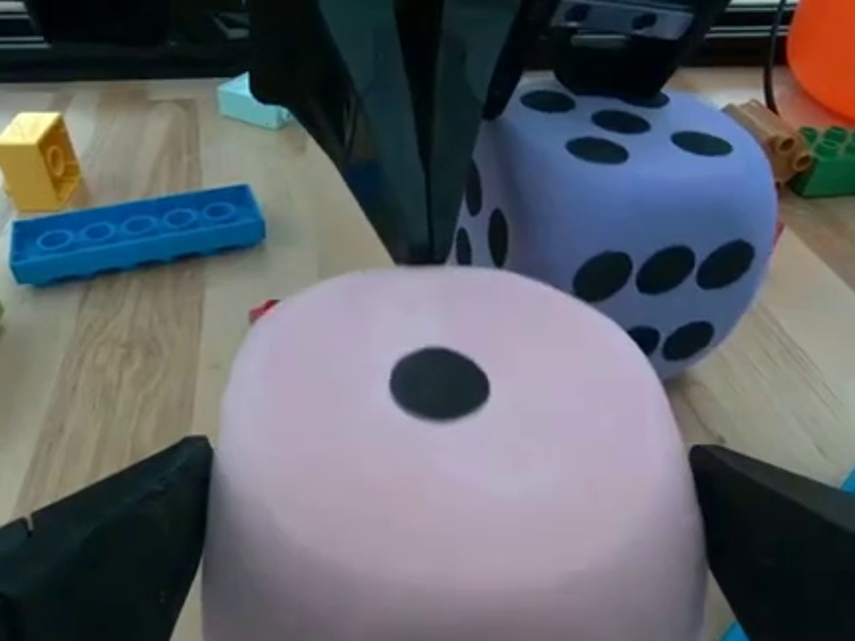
How much does the blue block at [72, 245] measure along its longest side in centimetres? No need to be exact.

10 cm.

Which is farther away in this picture, the purple die at [619, 207] or the blue block at [72, 245]?

The blue block.

